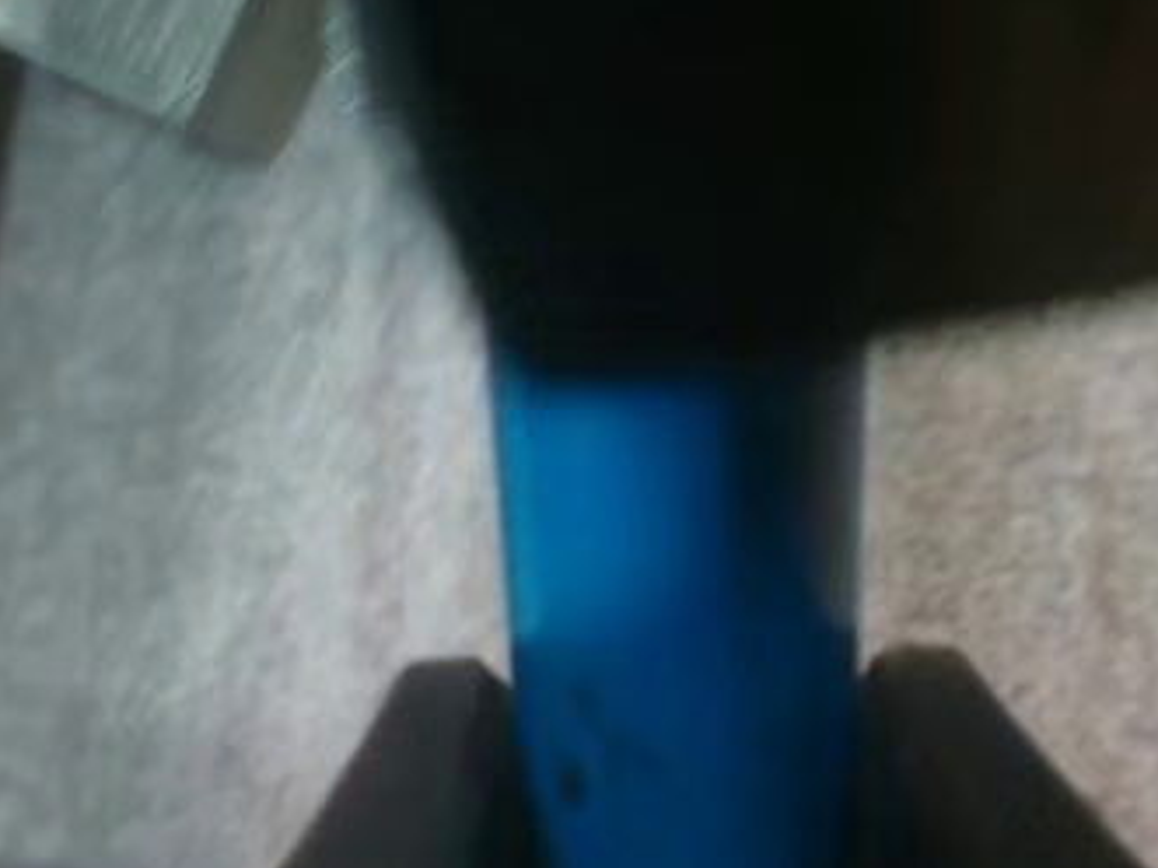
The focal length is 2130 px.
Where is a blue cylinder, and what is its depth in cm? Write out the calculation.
Position in the image: (673, 635)
Opposite edges: (512, 659), (855, 659)
Size in the image = 855 - 512 = 343 px
Real size ≈ 1.4 cm
Depth = focal length × real size / size in the image = 2130 × 1.4 / 343 = 8.7 cm
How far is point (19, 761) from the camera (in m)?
0.324
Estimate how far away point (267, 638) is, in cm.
31.5
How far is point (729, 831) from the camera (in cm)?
8.9
